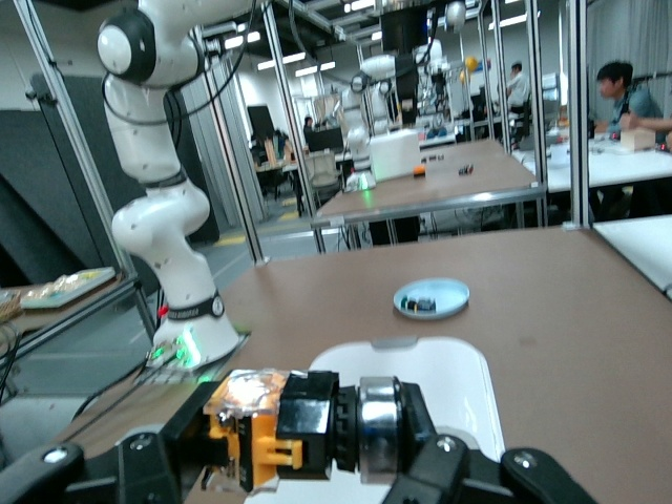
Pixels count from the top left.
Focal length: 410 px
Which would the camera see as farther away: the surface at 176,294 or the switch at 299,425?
surface at 176,294
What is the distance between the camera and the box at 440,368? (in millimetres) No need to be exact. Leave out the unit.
519
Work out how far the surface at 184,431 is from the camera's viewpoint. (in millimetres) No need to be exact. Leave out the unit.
120
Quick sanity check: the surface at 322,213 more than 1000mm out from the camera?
Yep.
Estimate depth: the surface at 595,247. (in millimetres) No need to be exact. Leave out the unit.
1117
